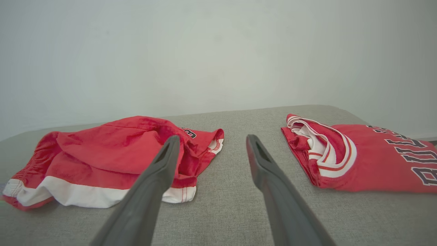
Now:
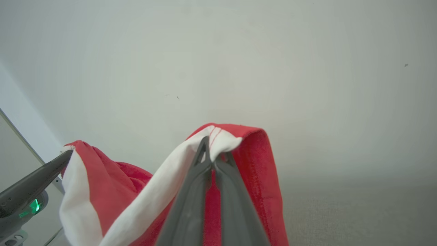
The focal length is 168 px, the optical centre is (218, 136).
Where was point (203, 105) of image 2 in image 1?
[135, 43]
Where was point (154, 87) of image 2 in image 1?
[81, 17]
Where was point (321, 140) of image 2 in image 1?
[234, 85]
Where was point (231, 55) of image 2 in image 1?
out of view
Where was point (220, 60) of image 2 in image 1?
[154, 0]
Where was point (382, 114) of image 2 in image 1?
[272, 66]
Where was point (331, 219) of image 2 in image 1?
[233, 117]
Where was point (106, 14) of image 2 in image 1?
out of view
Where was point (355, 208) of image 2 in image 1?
[248, 113]
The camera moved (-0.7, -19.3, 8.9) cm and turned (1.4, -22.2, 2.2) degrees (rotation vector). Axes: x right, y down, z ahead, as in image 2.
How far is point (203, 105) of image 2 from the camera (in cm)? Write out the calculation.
In image 1: (135, 43)
Lens distortion: small
Without the rotation = (135, 43) rotated by (-1.4, 22.2, -2.2) degrees = (204, 59)
Disparity in y = 59 - 105 = -46 px
Pixels from centre = 59 - 136 = -77 px
Depth = (focal length · move down - pixels from centre · move ahead) / disparity = (168 · (-19.3) - (-77) · 8.9) / (-46) = (-3242.4 - (-685.3)) / (-46) = -2557.1 / (-46) = 55.6 cm
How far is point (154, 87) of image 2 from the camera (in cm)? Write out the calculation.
In image 1: (81, 17)
Lens distortion: too large to triangulate
Depth by eye ≈ 57.5 cm
